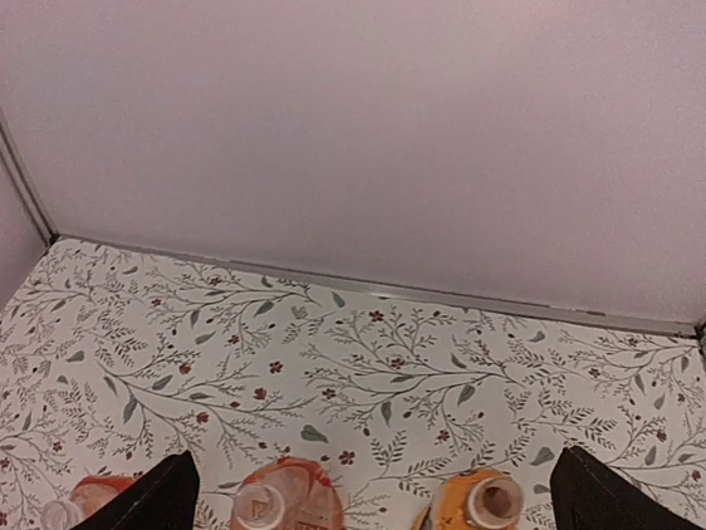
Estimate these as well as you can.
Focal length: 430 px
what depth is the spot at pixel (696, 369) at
About 18.4 inches from the camera.
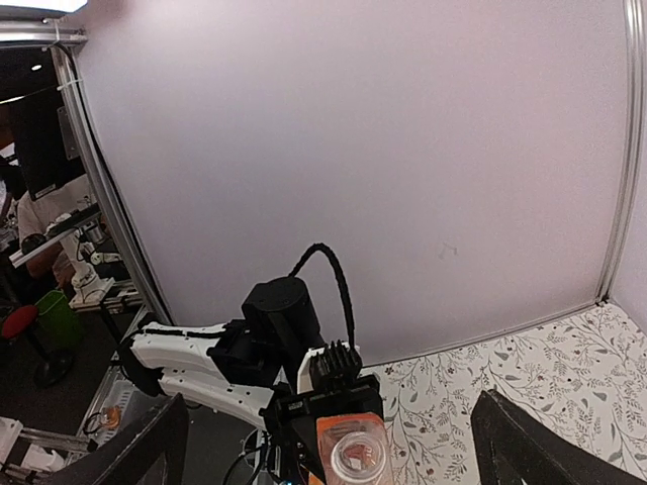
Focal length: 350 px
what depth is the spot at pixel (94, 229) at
About 28.0 inches from the camera.
